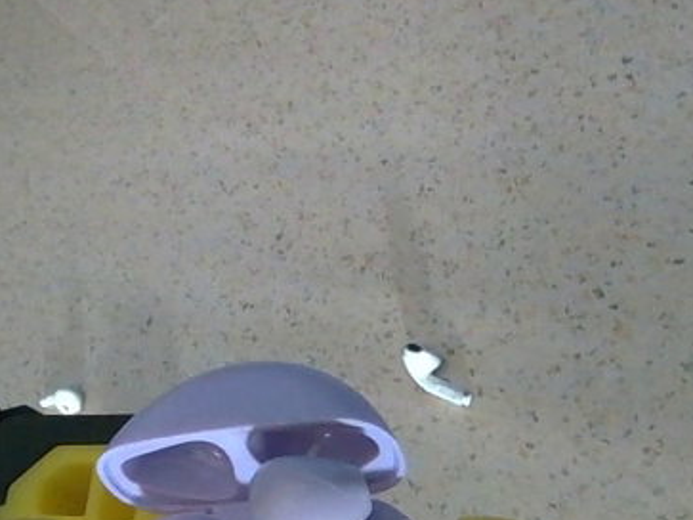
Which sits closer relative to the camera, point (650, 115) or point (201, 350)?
point (650, 115)

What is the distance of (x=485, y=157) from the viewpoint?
0.341m

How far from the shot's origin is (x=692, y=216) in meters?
0.288

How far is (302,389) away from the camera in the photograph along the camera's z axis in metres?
0.107

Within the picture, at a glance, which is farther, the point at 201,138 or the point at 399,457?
the point at 201,138

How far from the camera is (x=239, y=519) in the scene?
111 mm

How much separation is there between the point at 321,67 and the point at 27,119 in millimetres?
267

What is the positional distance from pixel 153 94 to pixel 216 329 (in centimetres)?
19.5

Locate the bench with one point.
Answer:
(489, 98)

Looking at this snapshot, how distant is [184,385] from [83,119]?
0.448 metres

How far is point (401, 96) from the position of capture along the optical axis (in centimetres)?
38.0

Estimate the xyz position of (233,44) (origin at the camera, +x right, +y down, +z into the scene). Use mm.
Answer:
(-71, -134, 466)

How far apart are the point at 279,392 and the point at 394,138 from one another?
0.276 m

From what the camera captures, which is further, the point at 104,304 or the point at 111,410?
the point at 104,304

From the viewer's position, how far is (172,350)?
0.374 m

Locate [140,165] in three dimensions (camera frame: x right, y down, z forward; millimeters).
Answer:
(-129, -59, 457)

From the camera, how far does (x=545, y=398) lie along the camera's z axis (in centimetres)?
28.1

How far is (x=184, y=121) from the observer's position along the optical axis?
1.494 feet
